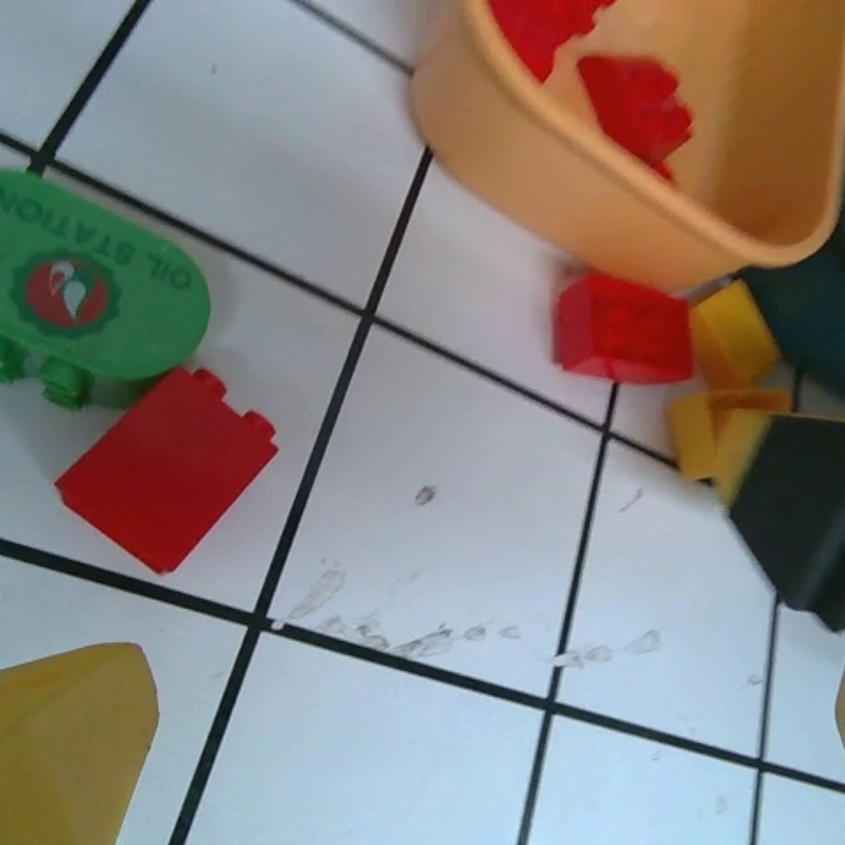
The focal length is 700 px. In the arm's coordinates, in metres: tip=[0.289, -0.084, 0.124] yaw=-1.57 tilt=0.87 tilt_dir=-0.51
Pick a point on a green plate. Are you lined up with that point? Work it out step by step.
Green plate: pixel (67, 291)
Going straight down, the gripper lands at: (282, 648)
Gap right in the picture ~ -0.063 m
Gap up in the picture ~ 0.080 m
Picture right, in the arm's axes = (cos(yaw), sin(yaw)) = (cos(-1.57), sin(-1.57)) = (0.001, -1.000)
Picture up, in the arm's axes = (-sin(yaw), cos(yaw)) = (1.000, 0.001)
Move = gap right * picture right + gap up * picture up = -0.063 * (0.001, -1.000) + 0.080 * (1.000, 0.001) = (0.080, 0.063) m
New position = tip + move = (0.289, -0.084) + (0.080, 0.063) = (0.369, -0.021) m
Distance to move = sqrt(0.080**2 + 0.063**2) = 0.102 m
Lined up (within 0.02 m)? 0.102 >= 0.02, so no
